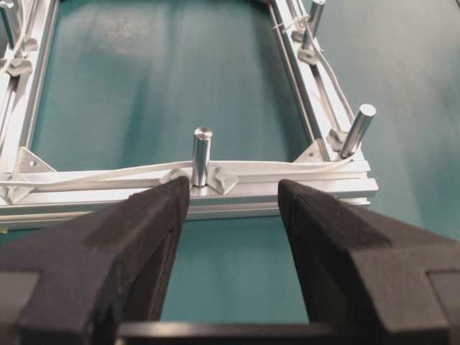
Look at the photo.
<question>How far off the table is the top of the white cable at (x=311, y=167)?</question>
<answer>2.9 cm.</answer>
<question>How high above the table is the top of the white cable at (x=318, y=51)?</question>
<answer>4.4 cm.</answer>
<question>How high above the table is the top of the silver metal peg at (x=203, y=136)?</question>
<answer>7.9 cm.</answer>
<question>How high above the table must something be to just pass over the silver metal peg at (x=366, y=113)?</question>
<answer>7.9 cm.</answer>
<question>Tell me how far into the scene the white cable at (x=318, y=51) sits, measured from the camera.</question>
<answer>45.4 cm.</answer>
